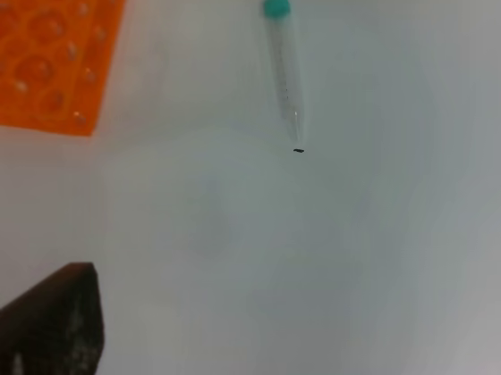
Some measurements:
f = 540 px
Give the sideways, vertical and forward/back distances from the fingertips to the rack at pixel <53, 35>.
Left by 6.6 inches, up by 0.5 inches and forward by 11.5 inches
